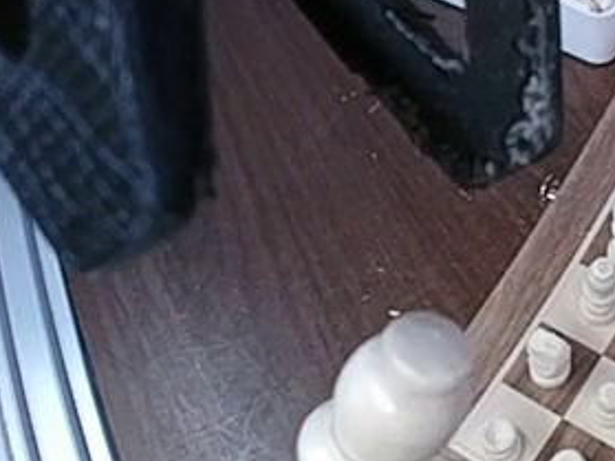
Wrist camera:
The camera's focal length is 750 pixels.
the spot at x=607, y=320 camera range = 29 centimetres.
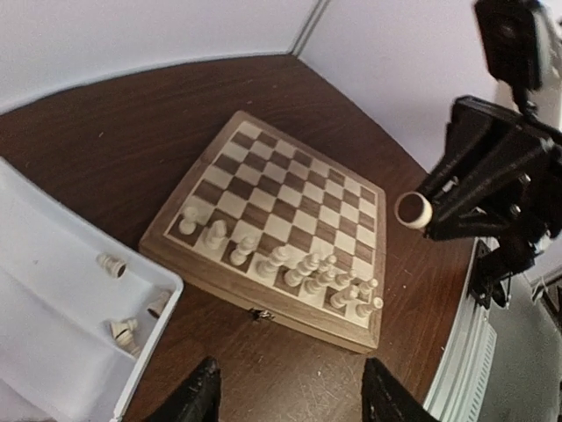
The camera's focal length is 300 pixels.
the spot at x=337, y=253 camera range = 37 centimetres.
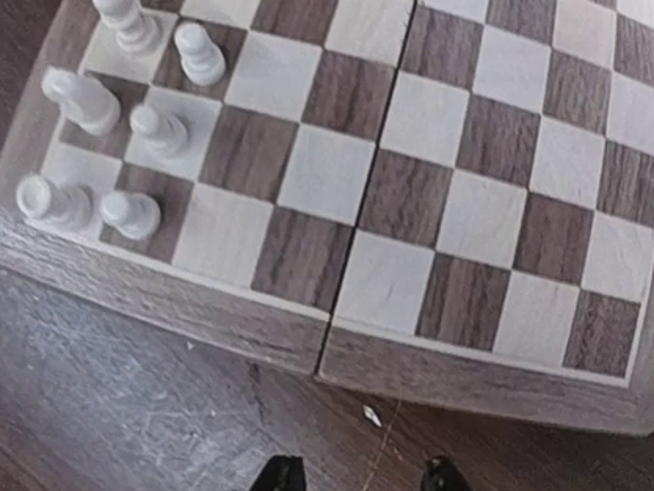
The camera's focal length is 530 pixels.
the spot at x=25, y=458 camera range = 20 centimetres.
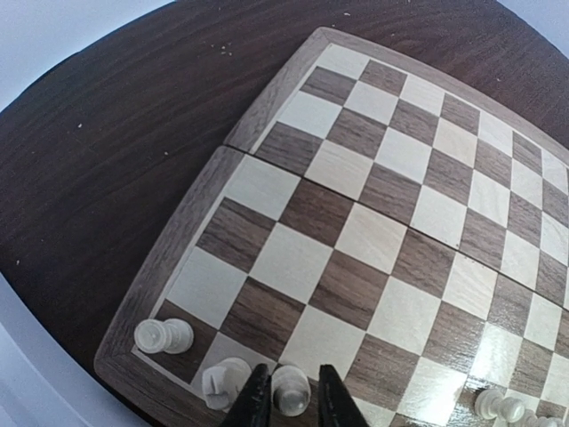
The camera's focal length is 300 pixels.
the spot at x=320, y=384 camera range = 8 centimetres.
